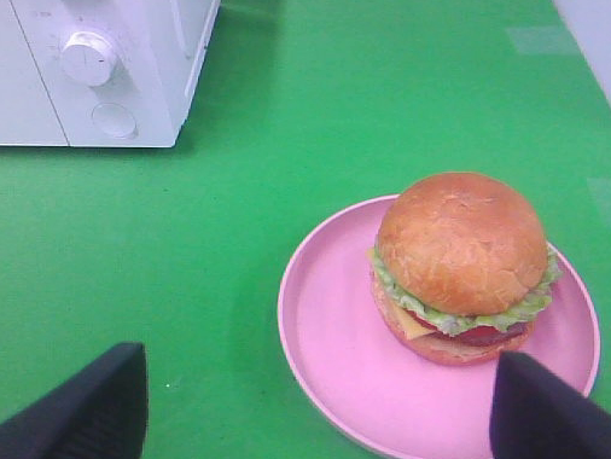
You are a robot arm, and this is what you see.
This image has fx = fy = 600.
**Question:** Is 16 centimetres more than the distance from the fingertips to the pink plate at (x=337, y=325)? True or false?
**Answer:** False.

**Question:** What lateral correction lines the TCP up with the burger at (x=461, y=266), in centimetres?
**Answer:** 7.6 centimetres right.

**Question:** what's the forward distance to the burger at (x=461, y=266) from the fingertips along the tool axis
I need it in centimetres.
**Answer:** Approx. 19.1 centimetres.

